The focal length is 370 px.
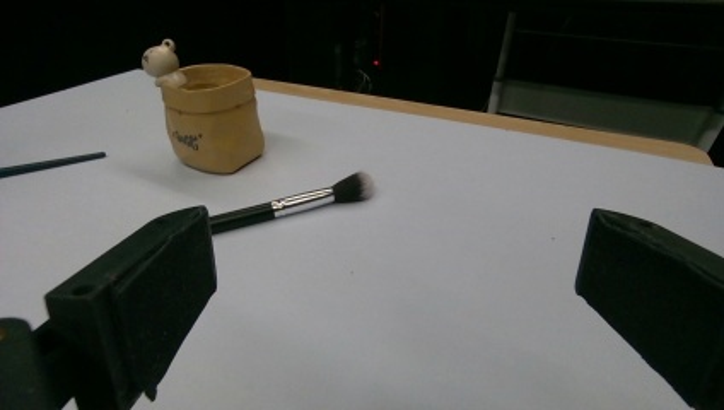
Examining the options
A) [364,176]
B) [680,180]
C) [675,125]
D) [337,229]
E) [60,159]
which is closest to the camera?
[337,229]

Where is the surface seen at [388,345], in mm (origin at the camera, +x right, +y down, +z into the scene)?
(14, 70, 185)

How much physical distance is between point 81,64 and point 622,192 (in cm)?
100.6

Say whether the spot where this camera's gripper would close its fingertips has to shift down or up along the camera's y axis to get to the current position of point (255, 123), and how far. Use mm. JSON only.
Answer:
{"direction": "up", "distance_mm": 79}

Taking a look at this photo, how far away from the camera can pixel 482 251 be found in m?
0.24

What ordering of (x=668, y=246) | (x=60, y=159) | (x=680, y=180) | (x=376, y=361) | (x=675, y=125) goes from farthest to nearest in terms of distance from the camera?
1. (x=675, y=125)
2. (x=60, y=159)
3. (x=680, y=180)
4. (x=376, y=361)
5. (x=668, y=246)

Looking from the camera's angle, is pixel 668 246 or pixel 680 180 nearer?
pixel 668 246

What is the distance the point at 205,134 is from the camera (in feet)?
1.00

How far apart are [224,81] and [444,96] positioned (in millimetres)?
1547

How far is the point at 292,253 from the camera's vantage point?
24.2cm

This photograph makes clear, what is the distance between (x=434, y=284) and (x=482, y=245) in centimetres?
5.1

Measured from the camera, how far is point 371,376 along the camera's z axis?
172mm

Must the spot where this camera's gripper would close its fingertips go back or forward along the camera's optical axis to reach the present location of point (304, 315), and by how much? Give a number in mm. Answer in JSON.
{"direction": "forward", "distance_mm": 89}

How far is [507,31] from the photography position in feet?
4.76

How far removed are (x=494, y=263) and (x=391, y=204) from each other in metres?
0.09

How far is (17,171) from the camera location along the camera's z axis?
1.101 feet

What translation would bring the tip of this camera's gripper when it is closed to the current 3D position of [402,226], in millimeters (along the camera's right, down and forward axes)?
(20, 9, 151)

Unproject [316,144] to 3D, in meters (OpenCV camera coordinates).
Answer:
(-0.045, -0.061, 0.375)

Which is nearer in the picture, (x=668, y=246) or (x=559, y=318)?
(x=668, y=246)

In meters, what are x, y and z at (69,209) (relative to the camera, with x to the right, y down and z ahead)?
(-0.229, 0.003, 0.289)

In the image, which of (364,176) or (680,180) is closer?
(364,176)

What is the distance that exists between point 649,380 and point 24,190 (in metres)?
0.45

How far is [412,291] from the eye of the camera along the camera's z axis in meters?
0.21

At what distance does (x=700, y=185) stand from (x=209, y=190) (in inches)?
15.87

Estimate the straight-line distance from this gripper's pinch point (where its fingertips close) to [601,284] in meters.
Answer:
0.06

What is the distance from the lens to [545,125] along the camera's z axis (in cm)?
45.0

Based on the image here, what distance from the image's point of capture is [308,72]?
161.4 cm
